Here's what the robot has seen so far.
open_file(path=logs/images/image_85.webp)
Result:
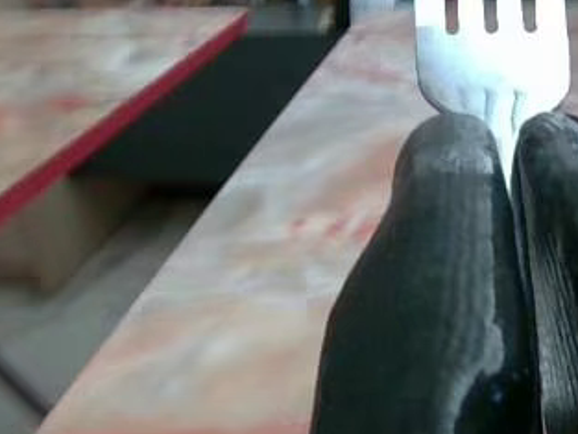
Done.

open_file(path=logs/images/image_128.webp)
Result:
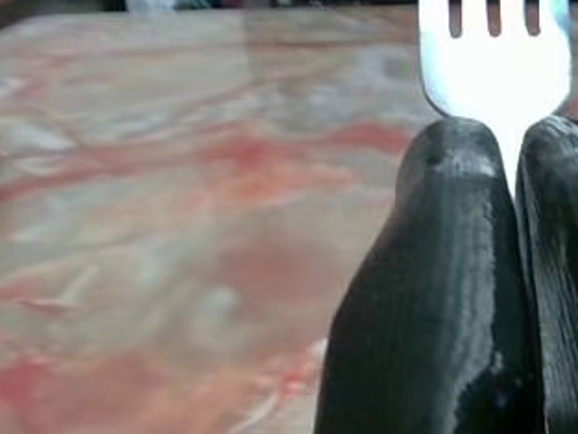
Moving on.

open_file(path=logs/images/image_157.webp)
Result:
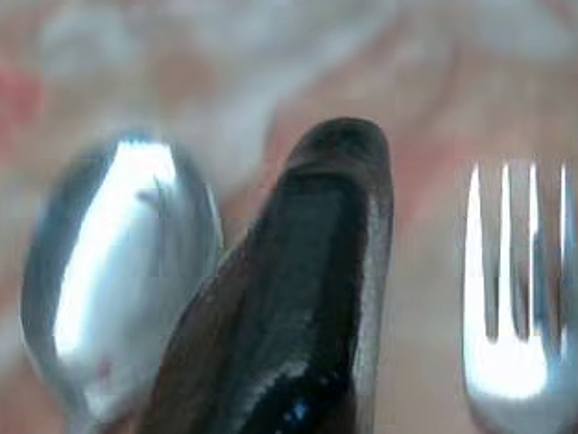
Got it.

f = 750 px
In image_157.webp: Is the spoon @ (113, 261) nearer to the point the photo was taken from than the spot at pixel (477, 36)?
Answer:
yes
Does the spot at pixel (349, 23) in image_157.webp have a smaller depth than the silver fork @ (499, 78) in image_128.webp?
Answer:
no
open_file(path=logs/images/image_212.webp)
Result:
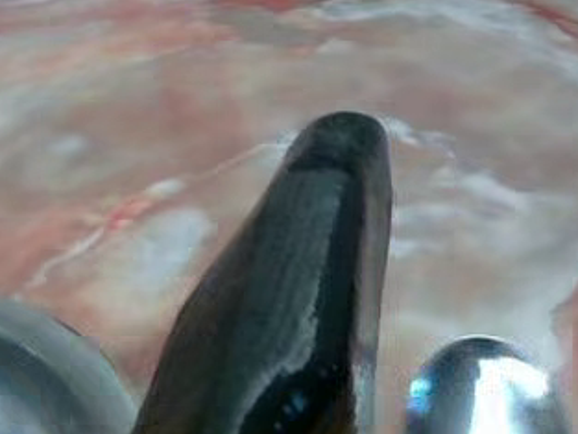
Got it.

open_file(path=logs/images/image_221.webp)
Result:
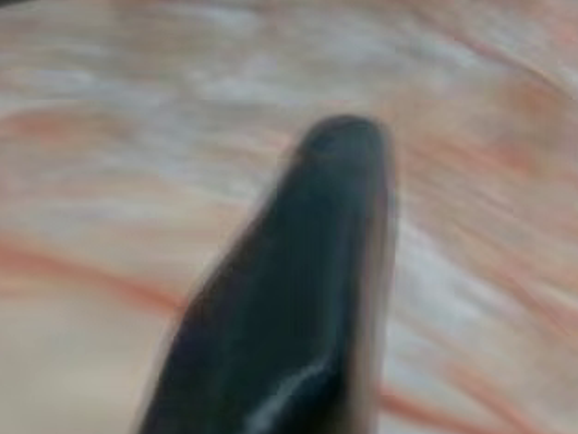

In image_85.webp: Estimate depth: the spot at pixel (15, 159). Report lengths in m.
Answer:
0.581 metres
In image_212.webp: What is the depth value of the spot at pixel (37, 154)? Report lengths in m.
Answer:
0.335 metres
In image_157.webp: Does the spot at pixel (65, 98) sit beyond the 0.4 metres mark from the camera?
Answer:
no
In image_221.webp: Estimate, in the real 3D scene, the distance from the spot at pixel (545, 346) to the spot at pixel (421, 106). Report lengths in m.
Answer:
0.277 metres
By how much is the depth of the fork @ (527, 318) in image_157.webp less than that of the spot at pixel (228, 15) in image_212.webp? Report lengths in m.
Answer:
0.306 metres
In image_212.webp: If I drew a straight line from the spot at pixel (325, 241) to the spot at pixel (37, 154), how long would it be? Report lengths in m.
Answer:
0.291 metres
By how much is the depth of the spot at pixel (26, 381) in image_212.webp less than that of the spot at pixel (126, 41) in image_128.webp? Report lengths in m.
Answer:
0.632 metres
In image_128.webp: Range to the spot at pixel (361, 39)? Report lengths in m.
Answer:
0.706 metres
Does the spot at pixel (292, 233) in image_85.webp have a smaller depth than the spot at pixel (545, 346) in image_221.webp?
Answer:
no
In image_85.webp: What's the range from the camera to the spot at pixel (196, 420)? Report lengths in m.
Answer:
0.296 metres
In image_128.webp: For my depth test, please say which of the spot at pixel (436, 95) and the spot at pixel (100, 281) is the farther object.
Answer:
the spot at pixel (100, 281)
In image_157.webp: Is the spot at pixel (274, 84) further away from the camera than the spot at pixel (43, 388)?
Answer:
yes
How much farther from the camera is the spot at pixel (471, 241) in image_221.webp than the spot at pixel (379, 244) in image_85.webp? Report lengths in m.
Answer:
0.297 metres
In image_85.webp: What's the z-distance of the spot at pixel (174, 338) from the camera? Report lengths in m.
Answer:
0.344 metres
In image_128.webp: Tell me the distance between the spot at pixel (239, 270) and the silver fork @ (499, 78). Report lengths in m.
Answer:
0.268 metres
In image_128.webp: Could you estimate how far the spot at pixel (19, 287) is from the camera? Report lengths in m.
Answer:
0.381 metres
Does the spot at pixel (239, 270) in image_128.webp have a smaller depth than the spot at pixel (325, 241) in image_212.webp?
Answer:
no
